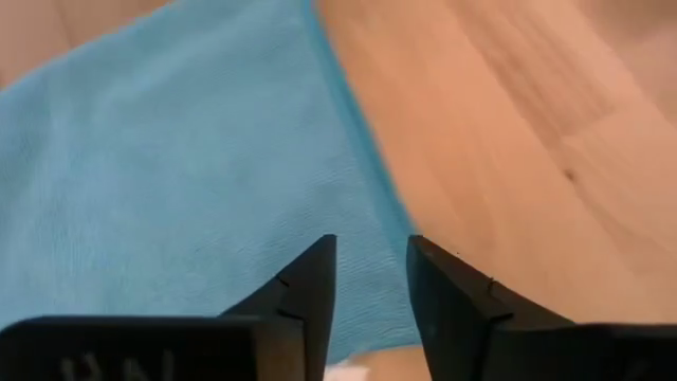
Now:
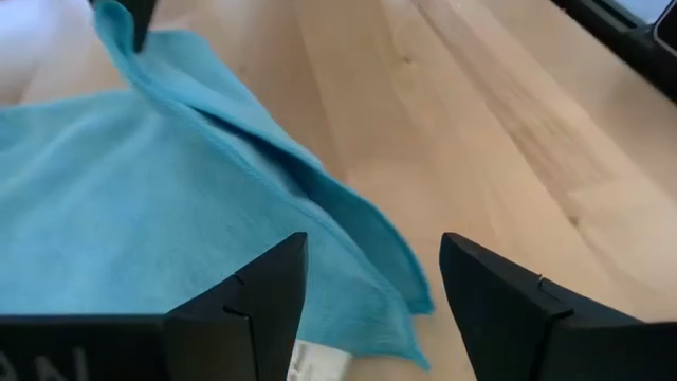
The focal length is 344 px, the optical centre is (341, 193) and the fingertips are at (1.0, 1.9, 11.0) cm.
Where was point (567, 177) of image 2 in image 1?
[561, 116]
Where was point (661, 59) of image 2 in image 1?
out of view
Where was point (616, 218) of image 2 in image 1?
[614, 162]
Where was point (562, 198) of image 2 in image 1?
[555, 146]
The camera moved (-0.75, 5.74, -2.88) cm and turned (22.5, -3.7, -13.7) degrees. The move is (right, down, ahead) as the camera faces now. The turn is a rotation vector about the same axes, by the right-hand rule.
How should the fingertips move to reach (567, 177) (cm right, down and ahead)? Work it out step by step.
In image 1: (561, 116)
Lens distortion: small
Corrected for the turn = (561, 116) rotated by (-22.5, 3.7, 13.7) degrees = (595, 313)
Disparity in y = 313 - 177 = 136 px
Pixels from centre = 313 - 193 = 120 px
Depth = (focal length * move down - pixels from centre * move ahead) / disparity = (344 * 5.74 - 120 * (-2.88)) / 136 = (1974.56 - (-345.6)) / 136 = 2320.16 / 136 = 17.1 cm
Right of the camera ~ 11.4 cm
Down from the camera ~ -0.8 cm
Offset = (right, down, depth) - fingertips = (11.4, -0.8, 17.1) - (1.0, 1.9, 11.0) = (10.4, -2.7, 6.1) cm
Between the fingers? no
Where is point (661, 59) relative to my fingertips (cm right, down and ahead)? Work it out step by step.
In image 1: out of view, so can't triangulate
Depth by eye ~ 19.2 cm
Right of the camera ~ 18.1 cm
Down from the camera ~ -7.6 cm
Offset = (right, down, depth) - fingertips = (18.1, -7.6, 19.2) - (1.0, 1.9, 11.0) = (17.1, -9.5, 8.2) cm
Between the fingers? no
